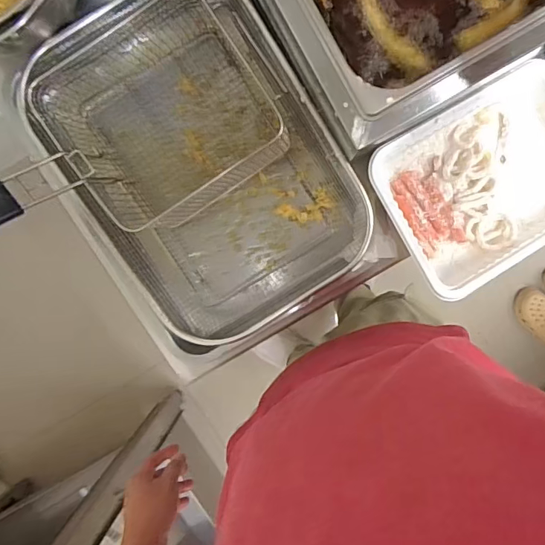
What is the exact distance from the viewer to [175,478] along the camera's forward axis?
2.070 ft

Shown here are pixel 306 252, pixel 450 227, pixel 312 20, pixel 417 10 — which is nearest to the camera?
pixel 312 20

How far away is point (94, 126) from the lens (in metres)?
0.587

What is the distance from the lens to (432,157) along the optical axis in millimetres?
552

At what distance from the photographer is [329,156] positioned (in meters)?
0.542

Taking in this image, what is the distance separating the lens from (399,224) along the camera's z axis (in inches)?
20.65

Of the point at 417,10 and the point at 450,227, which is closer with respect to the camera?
the point at 417,10

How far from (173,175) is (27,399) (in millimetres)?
1378

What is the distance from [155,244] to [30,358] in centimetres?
130.1

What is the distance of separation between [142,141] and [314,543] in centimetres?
48.9

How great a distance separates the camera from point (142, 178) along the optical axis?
0.610 m

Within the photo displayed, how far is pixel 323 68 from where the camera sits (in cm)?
41.0

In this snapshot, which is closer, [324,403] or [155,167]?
[324,403]

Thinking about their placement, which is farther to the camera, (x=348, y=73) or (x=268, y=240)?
(x=268, y=240)

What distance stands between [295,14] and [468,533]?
1.314 feet

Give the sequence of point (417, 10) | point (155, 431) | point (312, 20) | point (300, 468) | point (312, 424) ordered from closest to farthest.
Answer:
point (300, 468) → point (312, 424) → point (312, 20) → point (417, 10) → point (155, 431)

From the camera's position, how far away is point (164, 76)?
0.572 m

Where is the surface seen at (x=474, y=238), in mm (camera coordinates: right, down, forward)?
(256, -44, 559)

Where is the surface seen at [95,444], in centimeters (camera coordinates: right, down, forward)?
(-57.7, 58.0, 173.0)

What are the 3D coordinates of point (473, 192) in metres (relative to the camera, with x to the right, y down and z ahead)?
(0.251, -0.099, 0.550)

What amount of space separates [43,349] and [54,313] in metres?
0.125

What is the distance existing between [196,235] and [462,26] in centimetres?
38.4

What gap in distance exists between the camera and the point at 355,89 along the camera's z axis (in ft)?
1.337
